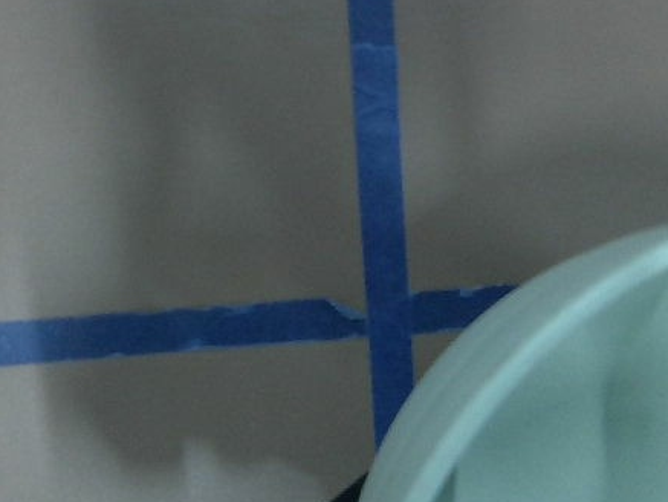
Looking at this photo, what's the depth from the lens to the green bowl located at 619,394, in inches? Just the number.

6.2

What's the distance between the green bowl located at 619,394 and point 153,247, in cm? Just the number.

10.7

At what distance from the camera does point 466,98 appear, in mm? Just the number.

159

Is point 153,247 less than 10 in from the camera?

Yep.

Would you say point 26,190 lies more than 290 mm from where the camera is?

Nope.

